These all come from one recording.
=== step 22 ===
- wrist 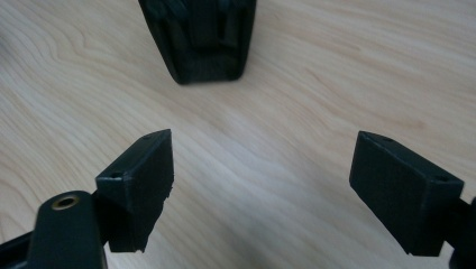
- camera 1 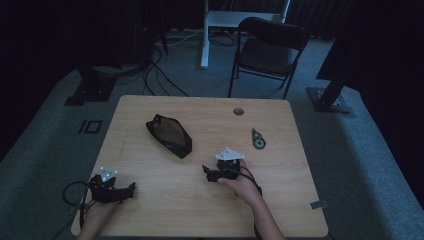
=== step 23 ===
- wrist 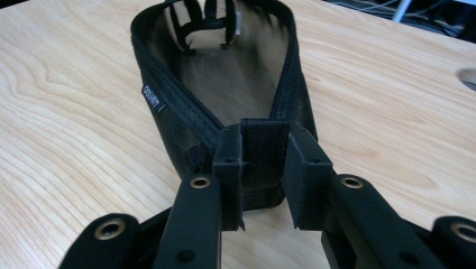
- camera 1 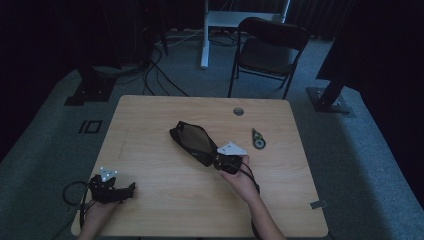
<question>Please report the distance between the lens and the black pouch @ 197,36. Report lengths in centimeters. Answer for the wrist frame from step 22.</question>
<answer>17.0 cm or so.</answer>
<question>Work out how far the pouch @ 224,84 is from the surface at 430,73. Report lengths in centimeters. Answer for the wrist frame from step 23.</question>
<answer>I get 22.1 cm.</answer>
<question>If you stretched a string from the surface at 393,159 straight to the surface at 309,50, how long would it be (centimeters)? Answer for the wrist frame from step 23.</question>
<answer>Looks like 15.8 cm.</answer>
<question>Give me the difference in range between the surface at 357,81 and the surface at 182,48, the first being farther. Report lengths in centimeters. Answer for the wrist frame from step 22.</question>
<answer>Depth difference is 2.7 cm.</answer>
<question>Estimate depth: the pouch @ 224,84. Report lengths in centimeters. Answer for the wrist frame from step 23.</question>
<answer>That's 24.0 cm.</answer>
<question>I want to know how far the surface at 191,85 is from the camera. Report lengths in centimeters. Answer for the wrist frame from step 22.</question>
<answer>Around 20.5 cm.</answer>
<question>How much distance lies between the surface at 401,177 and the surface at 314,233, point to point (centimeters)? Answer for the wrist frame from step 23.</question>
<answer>About 8.2 cm apart.</answer>
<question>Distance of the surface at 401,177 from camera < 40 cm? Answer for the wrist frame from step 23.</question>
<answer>yep</answer>
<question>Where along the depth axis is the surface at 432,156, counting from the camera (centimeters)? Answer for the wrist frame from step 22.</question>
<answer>The surface at 432,156 sits about 15.9 cm away.</answer>
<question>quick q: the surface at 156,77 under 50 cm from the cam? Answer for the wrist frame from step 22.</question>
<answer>yep</answer>
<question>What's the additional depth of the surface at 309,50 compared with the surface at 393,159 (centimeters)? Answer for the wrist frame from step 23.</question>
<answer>It's 9.8 cm deeper.</answer>
